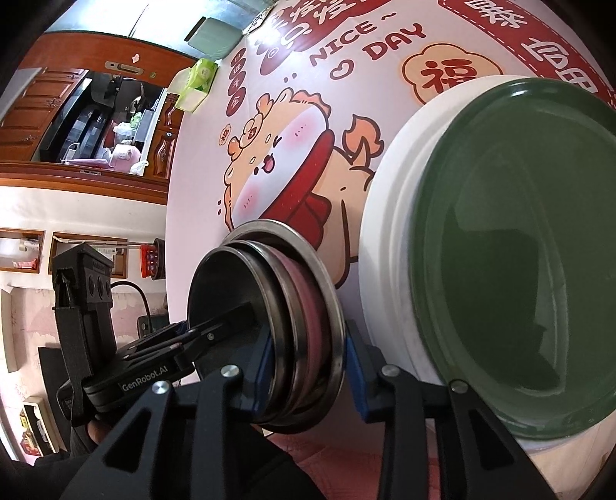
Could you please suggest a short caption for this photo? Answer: Gripper handling bowls on a decorated table
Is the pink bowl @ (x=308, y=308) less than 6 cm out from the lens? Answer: No
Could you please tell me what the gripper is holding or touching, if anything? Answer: The gripper's jaws appear to be around a stack of nested round bowls.
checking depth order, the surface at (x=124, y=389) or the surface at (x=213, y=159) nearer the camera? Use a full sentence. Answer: From the camera's viewpoint, the closer of the surface at (x=124, y=389) and the surface at (x=213, y=159) is the surface at (x=124, y=389).
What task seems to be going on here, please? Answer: Stacking or sorting bowls and plates
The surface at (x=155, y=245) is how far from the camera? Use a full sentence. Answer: The surface at (x=155, y=245) is at a depth of 119.5 cm.
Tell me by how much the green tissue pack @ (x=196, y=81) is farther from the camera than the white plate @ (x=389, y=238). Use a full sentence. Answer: The difference in camera distance, the green tissue pack @ (x=196, y=81) minus the white plate @ (x=389, y=238), is 26.2 cm.
